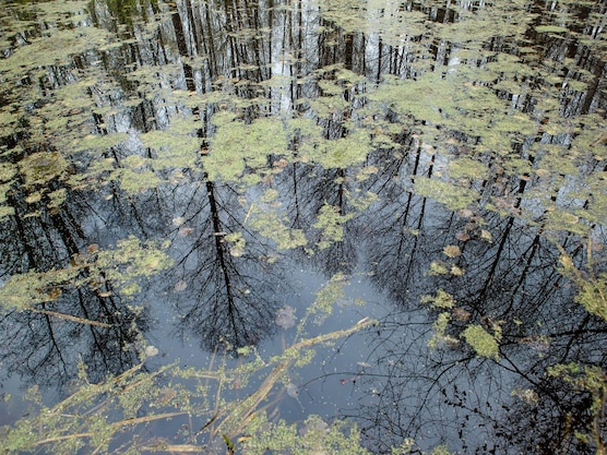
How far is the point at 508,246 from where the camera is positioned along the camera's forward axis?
10.4 ft

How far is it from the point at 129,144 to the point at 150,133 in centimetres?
28

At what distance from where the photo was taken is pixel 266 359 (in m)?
2.52

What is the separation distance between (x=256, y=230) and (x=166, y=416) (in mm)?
1643

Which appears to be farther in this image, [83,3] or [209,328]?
[83,3]

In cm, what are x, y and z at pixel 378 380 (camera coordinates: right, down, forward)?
(47, 95, 238)

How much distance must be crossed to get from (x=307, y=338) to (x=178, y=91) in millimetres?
4668

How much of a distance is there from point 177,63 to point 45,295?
5157 millimetres

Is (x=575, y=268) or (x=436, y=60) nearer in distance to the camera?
(x=575, y=268)

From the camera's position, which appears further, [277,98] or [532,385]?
[277,98]

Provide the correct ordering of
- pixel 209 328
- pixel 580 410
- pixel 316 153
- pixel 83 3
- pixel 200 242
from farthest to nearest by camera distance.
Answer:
pixel 83 3
pixel 316 153
pixel 200 242
pixel 209 328
pixel 580 410

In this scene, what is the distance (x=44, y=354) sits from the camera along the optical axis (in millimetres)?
2679

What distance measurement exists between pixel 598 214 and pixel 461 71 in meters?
3.33

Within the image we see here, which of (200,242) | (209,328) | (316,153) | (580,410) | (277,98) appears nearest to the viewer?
(580,410)

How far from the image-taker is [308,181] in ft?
12.9

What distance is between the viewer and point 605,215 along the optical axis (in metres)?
3.35

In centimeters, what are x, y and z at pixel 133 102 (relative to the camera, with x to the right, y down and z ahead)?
(-243, -180, 552)

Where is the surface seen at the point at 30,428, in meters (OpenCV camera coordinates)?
(-1.61, 1.18, 2.28)

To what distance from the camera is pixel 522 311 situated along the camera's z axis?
2709 millimetres

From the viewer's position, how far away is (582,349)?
8.01 feet

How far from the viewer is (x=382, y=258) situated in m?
3.17

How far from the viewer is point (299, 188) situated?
12.6ft

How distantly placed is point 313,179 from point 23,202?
9.61 ft
